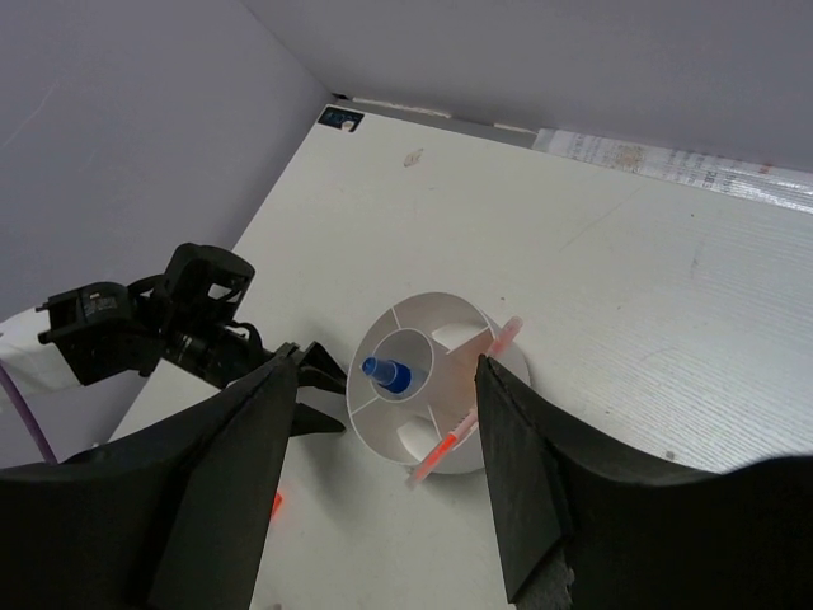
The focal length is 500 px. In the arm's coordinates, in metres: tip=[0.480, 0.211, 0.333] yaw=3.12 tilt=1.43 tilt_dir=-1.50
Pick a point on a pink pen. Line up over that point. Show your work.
Pink pen: pixel (436, 454)
Spot straight below the gripper: (620, 503)
Offset right in the picture ≈ -0.101 m
Offset up in the picture ≈ 0.029 m
Picture right, in the arm's axes = (cos(yaw), sin(yaw)) = (cos(3.12), sin(3.12)) = (-1.000, 0.022)
Picture up, in the arm's axes = (-sin(yaw), cos(yaw)) = (-0.022, -1.000)
Move = offset right * picture right + offset up * picture up = -0.101 * (-1.000, 0.022) + 0.029 * (-0.022, -1.000) = (0.100, -0.031) m
Target = tip + move = (0.480, 0.211) + (0.100, -0.031) = (0.580, 0.180) m
Distance to move = sqrt(0.100^2 + (-0.031)^2) = 0.105 m
Lined up already (within 0.02 m)? 0.105 >= 0.02, so no
